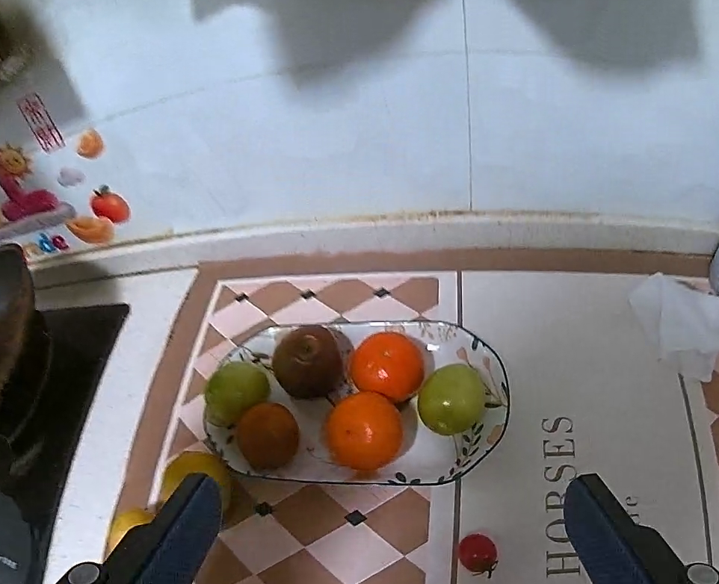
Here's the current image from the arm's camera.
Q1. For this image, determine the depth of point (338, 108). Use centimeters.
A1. 41.1 centimeters.

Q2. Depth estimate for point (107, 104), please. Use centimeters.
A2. 41.2 centimeters.

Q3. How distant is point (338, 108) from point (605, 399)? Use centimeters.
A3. 36.4 centimeters.

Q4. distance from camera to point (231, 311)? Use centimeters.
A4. 51.8 centimeters.

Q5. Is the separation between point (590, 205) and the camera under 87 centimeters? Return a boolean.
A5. True

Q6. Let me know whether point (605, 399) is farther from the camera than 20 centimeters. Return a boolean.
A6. True

